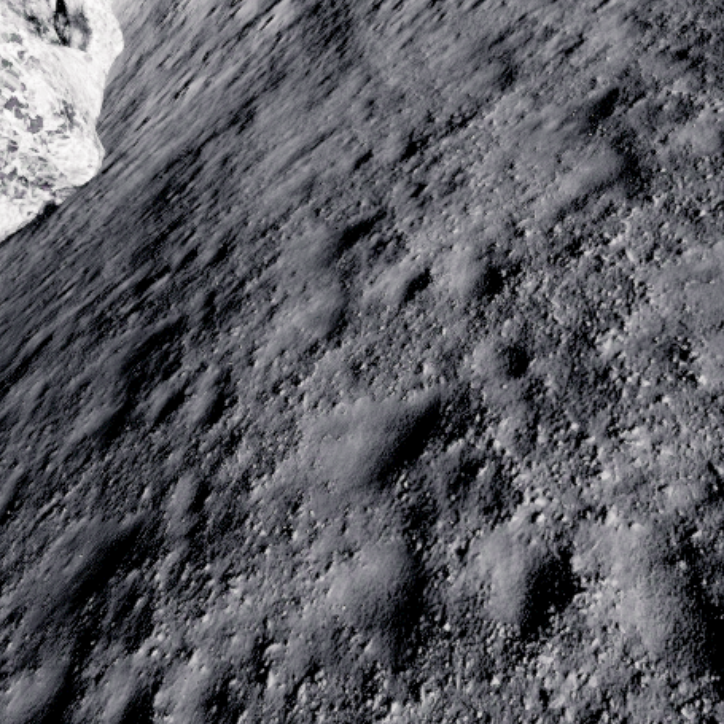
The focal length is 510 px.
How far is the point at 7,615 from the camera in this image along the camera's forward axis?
645cm

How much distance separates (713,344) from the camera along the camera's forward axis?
4.81 m

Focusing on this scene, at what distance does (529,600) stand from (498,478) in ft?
3.57

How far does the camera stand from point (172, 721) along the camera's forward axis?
4652 mm

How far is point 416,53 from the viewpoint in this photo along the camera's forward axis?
1188cm

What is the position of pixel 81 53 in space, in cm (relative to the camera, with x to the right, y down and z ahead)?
(-1204, -1321, 2123)

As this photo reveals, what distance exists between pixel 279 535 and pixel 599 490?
10.4 ft

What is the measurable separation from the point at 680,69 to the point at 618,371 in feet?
17.6

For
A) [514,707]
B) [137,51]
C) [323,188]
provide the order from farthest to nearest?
[137,51] > [323,188] > [514,707]

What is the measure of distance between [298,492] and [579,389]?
3.13m

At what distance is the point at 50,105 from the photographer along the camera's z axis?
15.8 m

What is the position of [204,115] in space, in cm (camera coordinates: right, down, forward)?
(-505, -783, 1597)

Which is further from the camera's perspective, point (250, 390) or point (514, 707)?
point (250, 390)

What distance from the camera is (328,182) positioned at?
994 centimetres

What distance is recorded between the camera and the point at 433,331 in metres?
6.34

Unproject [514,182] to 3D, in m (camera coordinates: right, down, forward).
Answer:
(2.18, -2.59, 7.50)

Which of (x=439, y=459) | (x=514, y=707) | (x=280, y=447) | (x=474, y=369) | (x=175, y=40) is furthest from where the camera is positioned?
(x=175, y=40)

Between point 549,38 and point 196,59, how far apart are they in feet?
50.4

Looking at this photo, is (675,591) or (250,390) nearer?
(675,591)

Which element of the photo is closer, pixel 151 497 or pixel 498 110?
pixel 151 497

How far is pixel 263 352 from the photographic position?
752 cm

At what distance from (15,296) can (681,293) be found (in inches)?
641

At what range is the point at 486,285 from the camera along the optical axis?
6.46 metres
